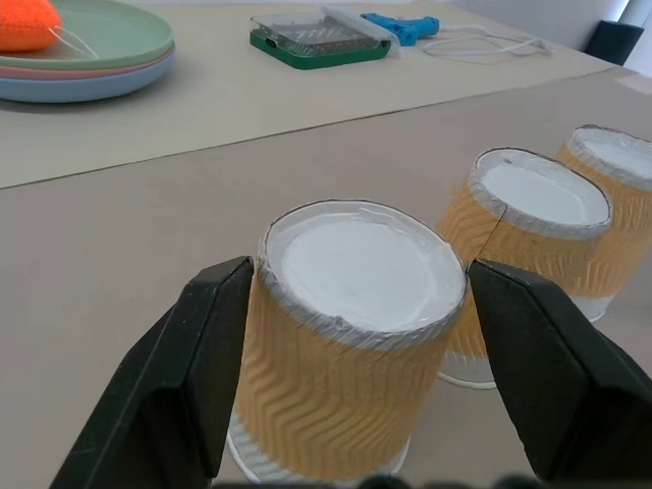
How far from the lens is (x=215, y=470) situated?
7.2cm

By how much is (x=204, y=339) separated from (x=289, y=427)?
6.1 centimetres

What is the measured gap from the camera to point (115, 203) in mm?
239

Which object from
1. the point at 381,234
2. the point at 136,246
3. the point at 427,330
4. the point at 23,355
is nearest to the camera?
the point at 427,330

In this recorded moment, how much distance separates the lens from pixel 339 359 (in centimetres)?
9.7

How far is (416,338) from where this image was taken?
0.314ft

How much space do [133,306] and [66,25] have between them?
0.35m

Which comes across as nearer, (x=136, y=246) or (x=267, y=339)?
(x=267, y=339)

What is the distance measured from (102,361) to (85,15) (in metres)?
0.40

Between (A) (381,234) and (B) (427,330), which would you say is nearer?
(B) (427,330)

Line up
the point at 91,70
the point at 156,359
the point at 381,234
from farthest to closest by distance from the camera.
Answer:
the point at 91,70, the point at 381,234, the point at 156,359

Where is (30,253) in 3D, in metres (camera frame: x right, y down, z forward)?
(-0.149, 0.004, 0.200)

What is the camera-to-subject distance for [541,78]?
58.8 cm

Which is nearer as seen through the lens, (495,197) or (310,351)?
(310,351)

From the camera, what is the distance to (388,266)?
11.1 centimetres

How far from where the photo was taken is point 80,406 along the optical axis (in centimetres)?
14.7

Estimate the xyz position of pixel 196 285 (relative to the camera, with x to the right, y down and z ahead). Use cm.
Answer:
(-2.7, 0.8, 8.4)

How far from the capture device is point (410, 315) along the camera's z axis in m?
0.10

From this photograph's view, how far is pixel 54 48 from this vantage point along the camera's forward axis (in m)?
0.34

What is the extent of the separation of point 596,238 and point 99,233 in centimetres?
23.2

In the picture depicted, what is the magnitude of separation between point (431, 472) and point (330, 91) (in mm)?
371

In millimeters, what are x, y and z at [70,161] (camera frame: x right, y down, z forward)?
(-168, -55, 262)

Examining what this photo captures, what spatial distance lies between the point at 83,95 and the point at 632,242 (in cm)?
36.5
